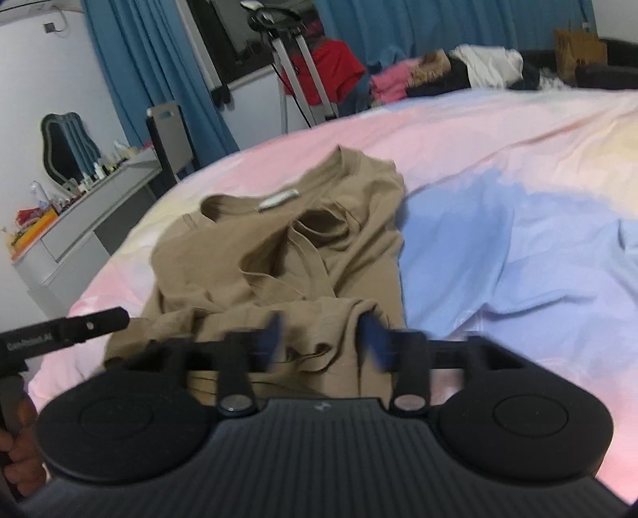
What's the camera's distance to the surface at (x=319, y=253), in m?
0.228 metres.

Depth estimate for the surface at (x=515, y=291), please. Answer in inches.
6.3 inches.

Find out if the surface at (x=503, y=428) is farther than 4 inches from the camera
No.

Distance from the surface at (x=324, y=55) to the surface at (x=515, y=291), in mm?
1190 millimetres.

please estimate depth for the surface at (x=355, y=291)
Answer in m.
0.206 metres.

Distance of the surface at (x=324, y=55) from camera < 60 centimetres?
No.

